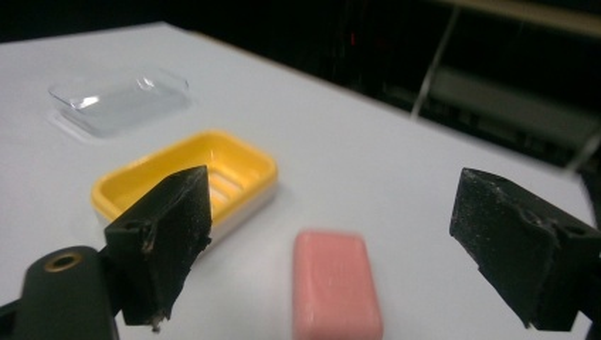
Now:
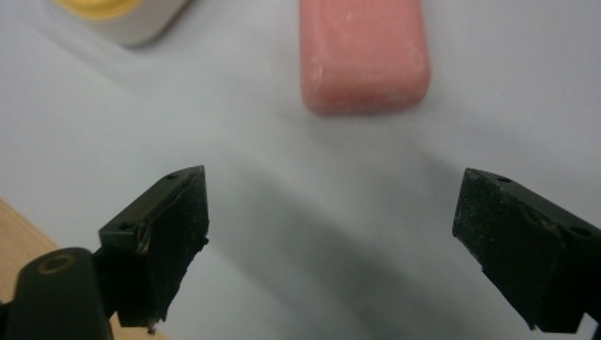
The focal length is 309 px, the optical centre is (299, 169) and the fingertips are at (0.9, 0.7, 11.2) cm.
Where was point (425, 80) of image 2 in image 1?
[380, 333]
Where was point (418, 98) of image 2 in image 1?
out of view
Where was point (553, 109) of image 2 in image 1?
out of view
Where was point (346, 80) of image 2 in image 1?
[329, 327]
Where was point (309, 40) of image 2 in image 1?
[304, 294]
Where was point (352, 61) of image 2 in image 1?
[333, 314]
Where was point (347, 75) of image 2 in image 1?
[330, 324]
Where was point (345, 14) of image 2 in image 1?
[327, 280]
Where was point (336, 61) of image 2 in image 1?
[323, 312]
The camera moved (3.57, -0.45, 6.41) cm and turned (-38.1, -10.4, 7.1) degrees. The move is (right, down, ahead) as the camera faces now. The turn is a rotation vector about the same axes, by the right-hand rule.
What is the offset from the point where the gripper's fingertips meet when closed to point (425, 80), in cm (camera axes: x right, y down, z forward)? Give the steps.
In image 1: (380, 333)
Lens distortion: small, but the parallax is too slight for a reliable depth
Depth by eye ≈ 11.8 cm
Right of the camera = (x − centre x) × depth / focal length = (425 − 299) × 11.8 / 309 = 4.8 cm
Down from the camera = (y − centre y) × depth / focal length = (80 − 169) × 11.8 / 309 = -3.4 cm
From the fingertips = (right, down, depth) − fingertips = (4.8, -3.4, 11.8) − (0.9, 0.7, 11.2) = (3.9, -4.1, 0.6) cm
Between the fingers? no
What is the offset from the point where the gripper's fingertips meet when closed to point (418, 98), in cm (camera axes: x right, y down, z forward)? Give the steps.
In image 1: out of view, so can't triangulate
Depth by eye ≈ 12.4 cm
Right of the camera = (x − centre x) × depth / focal length = (418 − 299) × 12.4 / 309 = 4.8 cm
Down from the camera = (y − centre y) × depth / focal length = (98 − 169) × 12.4 / 309 = -2.8 cm
From the fingertips = (right, down, depth) − fingertips = (4.8, -2.8, 12.4) − (0.9, 0.7, 11.2) = (3.9, -3.5, 1.2) cm
Between the fingers? no
